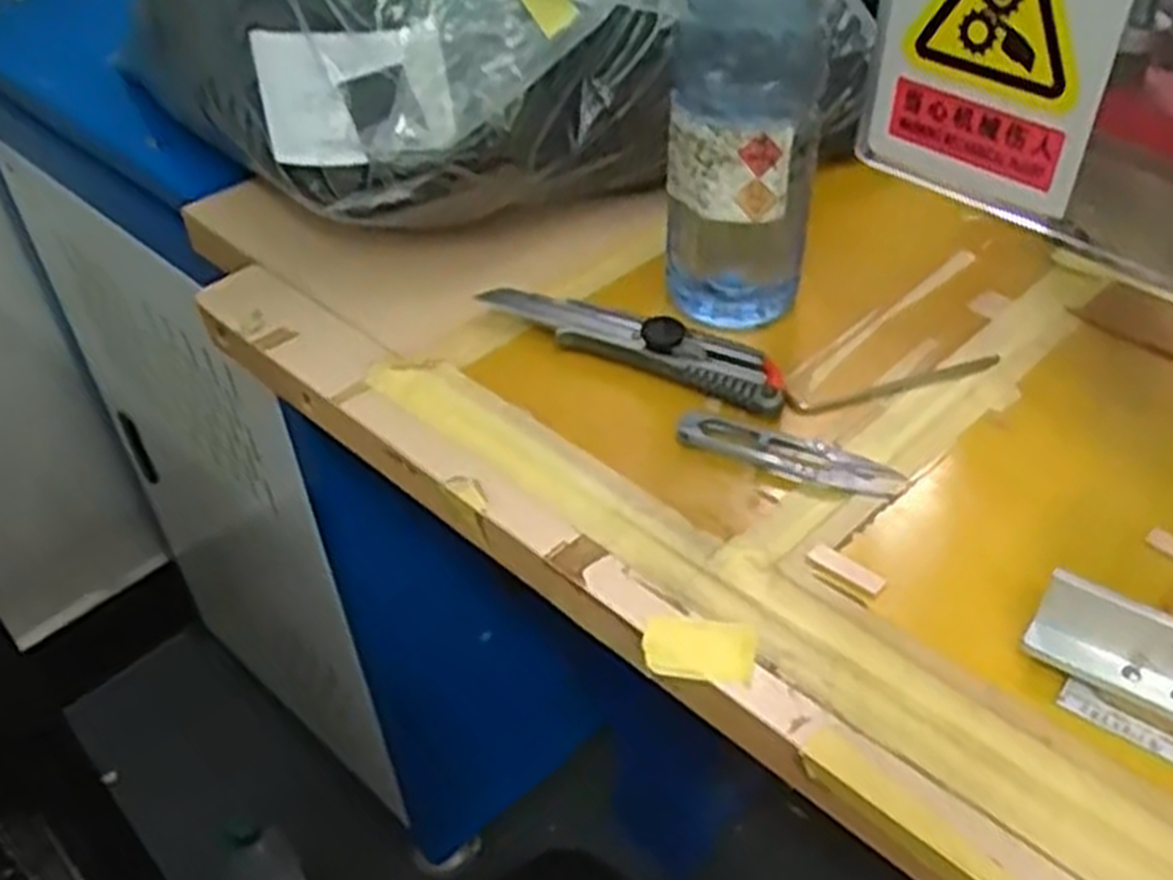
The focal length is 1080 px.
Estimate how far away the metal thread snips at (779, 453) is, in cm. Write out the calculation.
Edge pixels: (677, 429), (906, 490)
True size across the view ≈ 10.8 cm
Size in pixels = √((906 - 677)² + (490 - 429)²) = 237 px
Distance = focal length · true size / size in pixels = 1080 · 10.8 / 237 = 49.2 cm
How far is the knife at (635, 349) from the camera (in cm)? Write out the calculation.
Edge pixels: (482, 292), (788, 401)
True size across the view ≈ 16.4 cm
Size in pixels = √((788 - 482)² + (401 - 292)²) = 325 px
Distance = focal length · true size / size in pixels = 1080 · 16.4 / 325 = 54.5 cm
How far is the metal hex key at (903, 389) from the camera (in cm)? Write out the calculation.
Edge pixels: (786, 405), (992, 368)
True size across the view ≈ 10.4 cm
Size in pixels = √((992 - 786)² + (405 - 368)²) = 209 px
Distance = focal length · true size / size in pixels = 1080 · 10.4 / 209 = 53.7 cm
